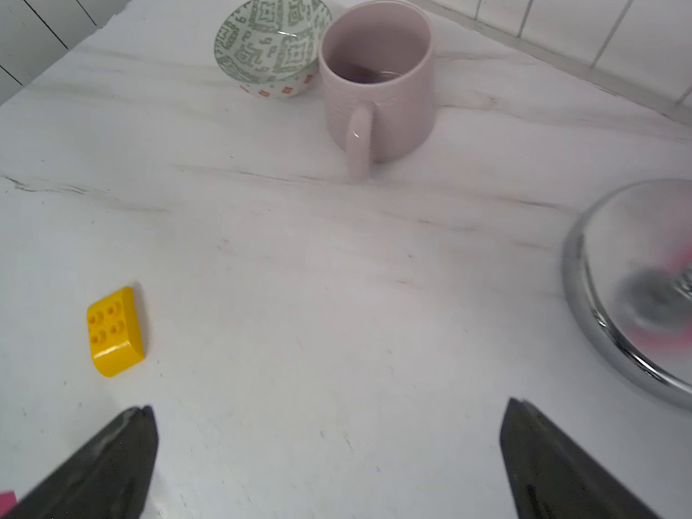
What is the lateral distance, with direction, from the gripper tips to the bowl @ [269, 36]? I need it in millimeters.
Left: 64 millimeters.

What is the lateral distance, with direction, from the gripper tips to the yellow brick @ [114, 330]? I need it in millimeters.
Left: 171 millimeters.

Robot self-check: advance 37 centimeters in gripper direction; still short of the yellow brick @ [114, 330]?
No.

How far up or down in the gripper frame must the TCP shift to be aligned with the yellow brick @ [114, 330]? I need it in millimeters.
Down: 124 millimeters.

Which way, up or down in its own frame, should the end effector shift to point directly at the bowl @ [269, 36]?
Up.

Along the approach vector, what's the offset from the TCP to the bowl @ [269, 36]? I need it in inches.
14.7 inches.

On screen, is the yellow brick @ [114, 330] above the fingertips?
Yes.

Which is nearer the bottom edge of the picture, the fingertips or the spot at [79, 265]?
The fingertips.

